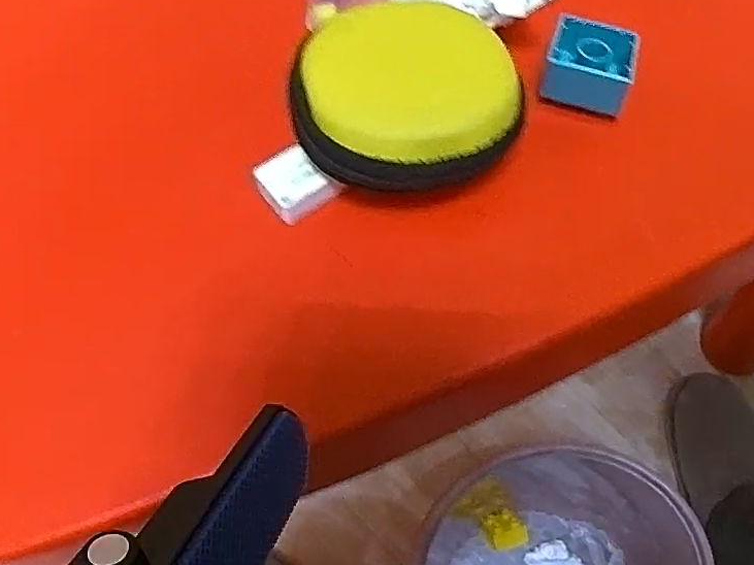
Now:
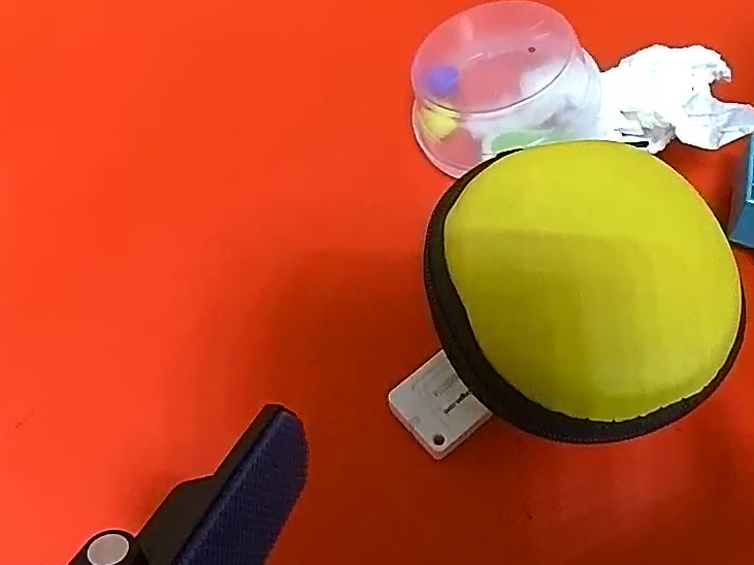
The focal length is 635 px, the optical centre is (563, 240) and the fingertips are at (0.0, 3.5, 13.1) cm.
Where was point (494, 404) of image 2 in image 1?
[321, 158]
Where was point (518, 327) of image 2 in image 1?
[342, 106]
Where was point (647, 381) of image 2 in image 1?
[431, 133]
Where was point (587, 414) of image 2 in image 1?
[383, 156]
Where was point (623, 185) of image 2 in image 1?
[429, 21]
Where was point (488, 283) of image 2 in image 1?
[324, 81]
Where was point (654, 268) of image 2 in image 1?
[446, 68]
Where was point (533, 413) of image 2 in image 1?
[346, 159]
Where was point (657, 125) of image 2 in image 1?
[485, 7]
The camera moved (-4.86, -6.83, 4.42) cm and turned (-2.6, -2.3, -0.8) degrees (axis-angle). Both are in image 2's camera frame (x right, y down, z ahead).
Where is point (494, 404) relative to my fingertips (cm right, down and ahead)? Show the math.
Same point in image 1: (321, 158)
Lens distortion: small
With the camera's turn undone = (321, 158) rotated by (2.6, 2.3, 0.8) degrees = (350, 127)
Disparity in y = 127 - 404 = -277 px
Pixels from centre = 127 - 240 = -113 px
Depth = (focal length × move down - pixels from centre × move ahead) / disparity = (635 × (-6.83) - (-113) × 4.42) / (-277) = (-4337.05 - (-499.46)) / (-277) = -3837.59 / (-277) = 13.9 cm
Right of the camera = (x - centre x) × depth / focal length = (494 - 563) × 13.9 / 635 = -1.5 cm
Down from the camera = (y - centre y) × depth / focal length = (404 - 240) × 13.9 / 635 = 3.6 cm
Offset = (right, down, depth) - fingertips = (-1.5, 3.6, 13.9) - (0.0, 3.5, 13.1) = (-1.5, 0.1, 0.8) cm
If I closed now, would that point be between the fingertips? maybe
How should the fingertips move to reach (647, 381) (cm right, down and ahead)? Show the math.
Same point in image 1: (431, 133)
Lens distortion: small
With the camera's turn undone = (431, 133) rotated by (2.6, 2.3, 0.8) degrees = (458, 102)
Disparity in y = 102 - 381 = -279 px
Pixels from centre = 102 - 240 = -138 px
Depth = (focal length × move down - pixels from centre × move ahead) / disparity = (635 × (-6.83) - (-138) × 4.42) / (-279) = (-4337.05 - (-609.96)) / (-279) = -3727.09 / (-279) = 13.4 cm
Right of the camera = (x - centre x) × depth / focal length = (647 - 563) × 13.4 / 635 = 1.8 cm
Down from the camera = (y - centre y) × depth / focal length = (381 - 240) × 13.4 / 635 = 3.0 cm
Offset = (right, down, depth) - fingertips = (1.8, 3.0, 13.4) - (0.0, 3.5, 13.1) = (1.8, -0.5, 0.3) cm
If I closed now, would that point be between the fingertips? yes
